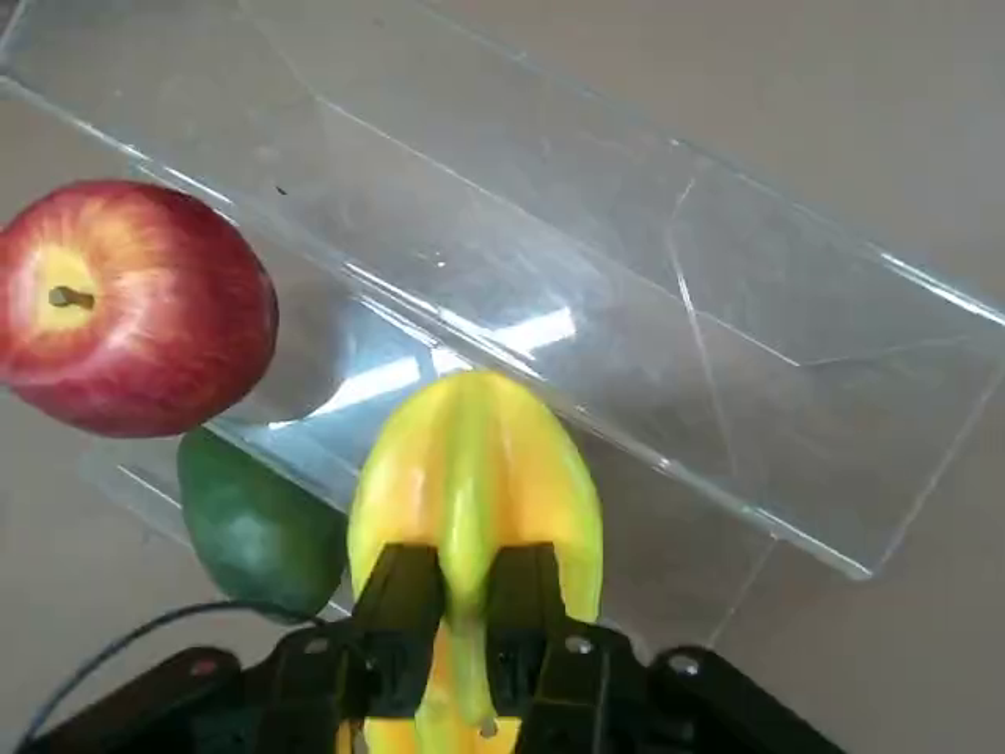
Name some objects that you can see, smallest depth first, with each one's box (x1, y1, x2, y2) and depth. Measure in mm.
1. red apple: [0, 181, 278, 437]; 161 mm
2. green avocado: [177, 429, 347, 614]; 240 mm
3. clear plastic container: [0, 0, 1003, 609]; 317 mm

